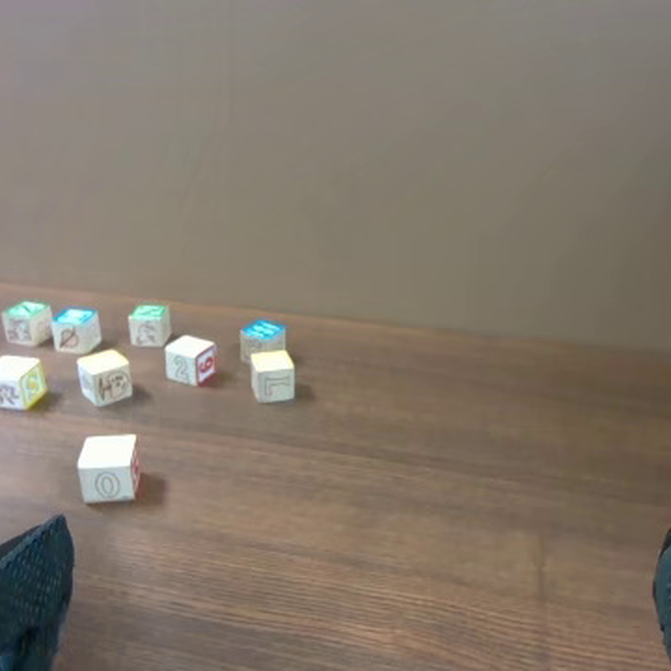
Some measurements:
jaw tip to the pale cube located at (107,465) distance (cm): 30.8
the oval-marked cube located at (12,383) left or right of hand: left
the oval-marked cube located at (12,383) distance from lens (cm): 44.6
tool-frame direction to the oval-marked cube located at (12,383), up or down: down
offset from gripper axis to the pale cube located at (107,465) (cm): left: 15.5 / down: 14.9
